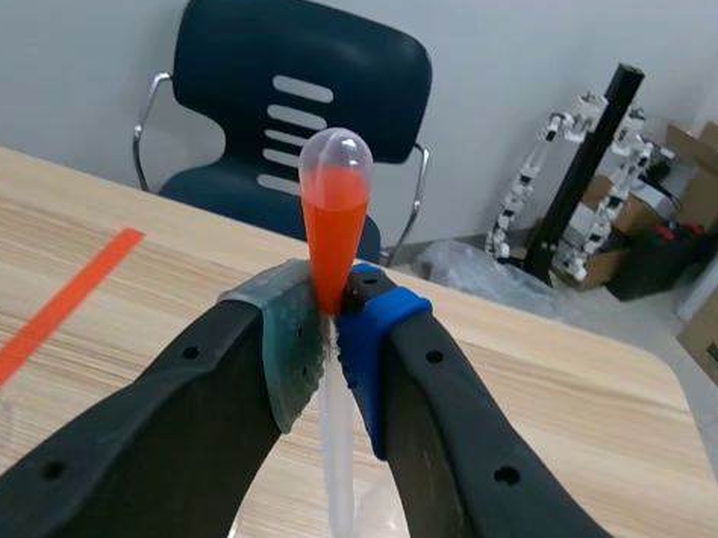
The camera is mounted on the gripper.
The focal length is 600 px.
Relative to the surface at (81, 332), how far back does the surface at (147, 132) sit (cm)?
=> 79.0cm
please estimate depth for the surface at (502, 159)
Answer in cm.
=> 174.1cm
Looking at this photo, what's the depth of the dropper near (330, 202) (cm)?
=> 8.8cm
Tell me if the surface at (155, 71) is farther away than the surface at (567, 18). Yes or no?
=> no
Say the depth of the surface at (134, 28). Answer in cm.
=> 108.1cm
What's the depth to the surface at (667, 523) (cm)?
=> 41.8cm
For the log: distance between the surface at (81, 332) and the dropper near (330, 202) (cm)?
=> 40.3cm
